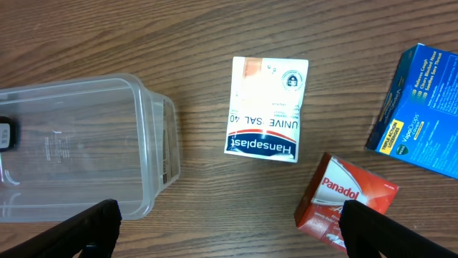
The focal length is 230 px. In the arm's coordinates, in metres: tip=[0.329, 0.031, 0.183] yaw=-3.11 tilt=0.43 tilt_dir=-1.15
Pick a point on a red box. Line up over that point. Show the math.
Red box: pixel (342, 183)
Where the gripper would land: (252, 156)
Error right in the image ≈ 0.093 m
Error up in the image ≈ -0.026 m
Image right, in the arm's axes = (cos(yaw), sin(yaw)) = (cos(-3.11), sin(-3.11)) = (-1.000, -0.032)
Image up, in the arm's axes = (-sin(yaw), cos(yaw)) = (0.032, -1.000)
Move = error right · image right + error up · image up = 0.093 · (-1.000, -0.032) + (-0.026) · (0.032, -1.000) = (-0.094, 0.023) m
Target = tip + move = (0.329, 0.031) + (-0.094, 0.023) = (0.235, 0.054) m
Length of the move = √((-0.094)² + 0.023²) = 0.097 m
Lined up already (within 0.02 m)? 0.097 ≥ 0.02, so no
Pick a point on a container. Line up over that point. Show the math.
Container: pixel (94, 154)
Where the gripper would land: (252, 156)
Error right in the image ≈ -0.225 m
Error up in the image ≈ -0.012 m
Image right, in the arm's axes = (cos(yaw), sin(yaw)) = (cos(-3.11), sin(-3.11)) = (-1.000, -0.032)
Image up, in the arm's axes = (-sin(yaw), cos(yaw)) = (0.032, -1.000)
Move = error right · image right + error up · image up = -0.225 · (-1.000, -0.032) + (-0.012) · (0.032, -1.000) = (0.225, 0.019) m
Target = tip + move = (0.329, 0.031) + (0.225, 0.019) = (0.554, 0.050) m
Length of the move = √(0.225² + 0.019²) = 0.226 m
Lined up already (within 0.02 m)? 0.226 ≥ 0.02, so no
